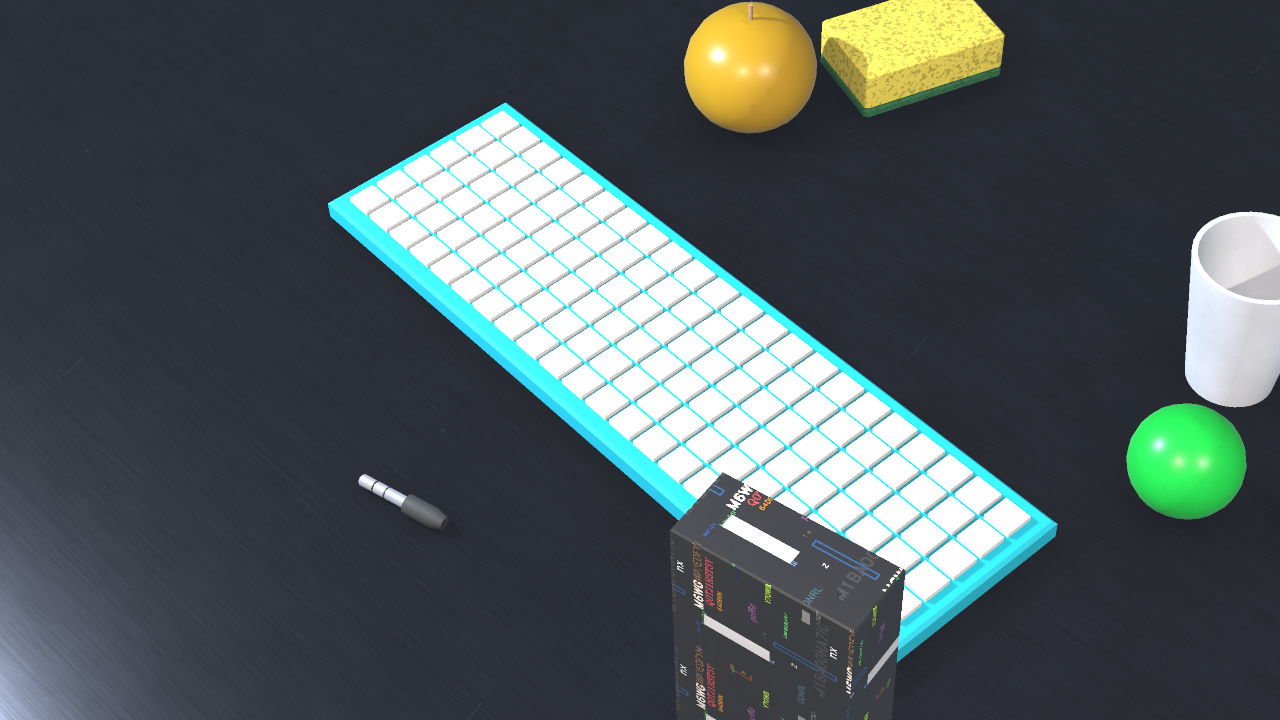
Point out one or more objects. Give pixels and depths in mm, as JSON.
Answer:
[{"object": "ball", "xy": [1186, 461], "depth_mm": 996}, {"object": "sponge", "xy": [910, 51], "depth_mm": 1238}]

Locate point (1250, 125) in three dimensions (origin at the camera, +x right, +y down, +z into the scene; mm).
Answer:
(360, -138, 1232)

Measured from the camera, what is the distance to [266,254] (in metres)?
1.19

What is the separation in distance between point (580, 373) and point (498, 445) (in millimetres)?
57

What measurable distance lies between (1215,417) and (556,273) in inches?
14.10

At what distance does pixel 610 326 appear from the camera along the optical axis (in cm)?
111.5

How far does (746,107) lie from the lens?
1200mm

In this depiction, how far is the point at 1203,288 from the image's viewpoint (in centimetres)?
103.2

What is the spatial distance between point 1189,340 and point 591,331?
0.31 meters

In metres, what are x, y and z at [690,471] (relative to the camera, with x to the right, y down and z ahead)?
(0.025, 0.056, 1.045)

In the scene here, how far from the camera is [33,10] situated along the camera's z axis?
4.420ft

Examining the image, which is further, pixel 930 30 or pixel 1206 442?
pixel 930 30

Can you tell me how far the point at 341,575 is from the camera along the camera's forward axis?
3.377 feet

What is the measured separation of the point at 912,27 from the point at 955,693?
453 mm

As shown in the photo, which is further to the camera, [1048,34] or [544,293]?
[1048,34]

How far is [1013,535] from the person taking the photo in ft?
3.33

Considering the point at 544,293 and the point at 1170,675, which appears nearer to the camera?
the point at 1170,675

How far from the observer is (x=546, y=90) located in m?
1.28
